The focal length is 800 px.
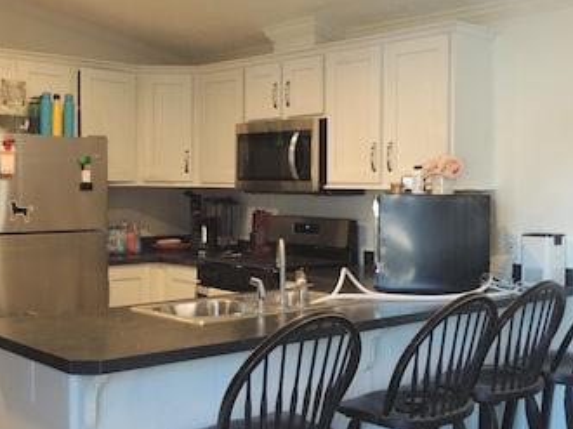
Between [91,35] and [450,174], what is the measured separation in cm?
304

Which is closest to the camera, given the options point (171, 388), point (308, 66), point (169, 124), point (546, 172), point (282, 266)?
point (171, 388)

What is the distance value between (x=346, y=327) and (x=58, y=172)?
288 centimetres

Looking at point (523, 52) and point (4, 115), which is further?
point (4, 115)

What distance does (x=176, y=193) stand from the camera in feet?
19.9

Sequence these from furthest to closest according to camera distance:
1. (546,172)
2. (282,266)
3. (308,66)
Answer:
(308,66) > (546,172) > (282,266)

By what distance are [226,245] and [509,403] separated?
2.73 meters

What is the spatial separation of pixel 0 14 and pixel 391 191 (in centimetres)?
294

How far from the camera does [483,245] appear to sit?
3637 mm

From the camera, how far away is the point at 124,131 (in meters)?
5.42

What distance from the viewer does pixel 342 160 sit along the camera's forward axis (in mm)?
4323

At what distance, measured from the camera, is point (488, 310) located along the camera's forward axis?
2.67 metres

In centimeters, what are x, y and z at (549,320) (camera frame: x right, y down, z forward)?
(101, 41, 299)

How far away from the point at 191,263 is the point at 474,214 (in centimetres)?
206

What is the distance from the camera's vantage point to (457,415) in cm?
266

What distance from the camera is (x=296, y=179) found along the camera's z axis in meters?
4.54

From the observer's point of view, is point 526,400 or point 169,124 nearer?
point 526,400

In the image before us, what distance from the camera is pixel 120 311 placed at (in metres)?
3.08

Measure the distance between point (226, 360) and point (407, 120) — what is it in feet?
5.78

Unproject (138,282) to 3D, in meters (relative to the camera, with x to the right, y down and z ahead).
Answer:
(-0.95, 0.44, 5.29)

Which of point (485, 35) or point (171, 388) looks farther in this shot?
point (485, 35)

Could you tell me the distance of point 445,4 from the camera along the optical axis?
4041mm

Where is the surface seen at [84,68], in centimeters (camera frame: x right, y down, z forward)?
(-128, -93, 525)
